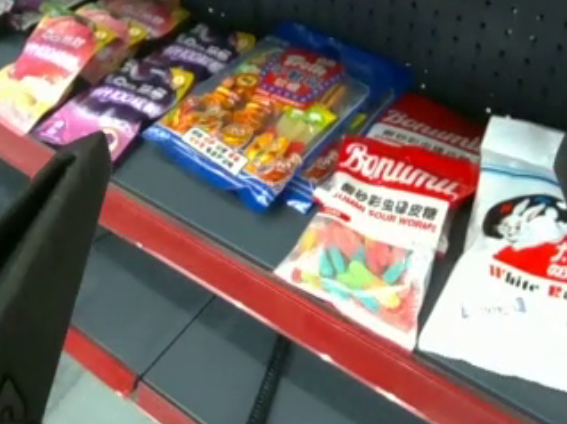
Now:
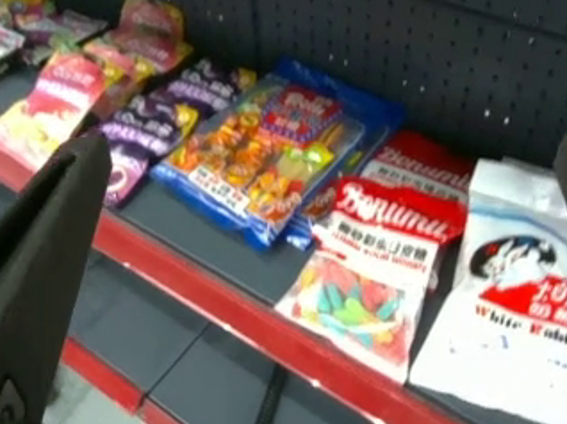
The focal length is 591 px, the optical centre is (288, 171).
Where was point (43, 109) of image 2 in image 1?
[31, 73]
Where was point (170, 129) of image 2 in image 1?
[164, 92]
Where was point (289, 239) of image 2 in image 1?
[290, 203]
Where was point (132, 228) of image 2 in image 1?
[126, 193]
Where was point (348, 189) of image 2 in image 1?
[352, 149]
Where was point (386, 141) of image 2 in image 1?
[391, 104]
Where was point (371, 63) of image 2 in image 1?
[376, 22]
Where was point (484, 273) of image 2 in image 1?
[498, 233]
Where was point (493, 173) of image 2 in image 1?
[506, 131]
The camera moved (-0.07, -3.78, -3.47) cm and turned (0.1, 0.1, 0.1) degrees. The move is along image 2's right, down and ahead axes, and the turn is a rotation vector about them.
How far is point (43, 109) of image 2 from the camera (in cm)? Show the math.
In image 1: (31, 73)
Lens distortion: small
Corrected for the turn = (31, 73) rotated by (-0.1, -0.1, -0.1) degrees = (30, 74)
Parallax in y = 74 - 109 = -35 px
Pixels from centre = 74 - 171 = -97 px
Depth = (focal length · move down - pixels from centre · move ahead) / parallax = (591 · (-3.78) - (-97) · (-3.47)) / (-35) = (-2233.98 - 336.59) / (-35) = -2570.57 / (-35) = 73.4 cm
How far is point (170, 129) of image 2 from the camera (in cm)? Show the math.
In image 1: (164, 92)
Lens distortion: small
Corrected for the turn = (164, 92) rotated by (-0.1, -0.1, -0.1) degrees = (163, 93)
Parallax in y = 93 - 129 = -36 px
Pixels from centre = 93 - 171 = -78 px
Depth = (focal length · move down - pixels from centre · move ahead) / parallax = (591 · (-3.78) - (-78) · (-3.47)) / (-36) = (-2233.98 - 270.66) / (-36) = -2504.64 / (-36) = 69.6 cm
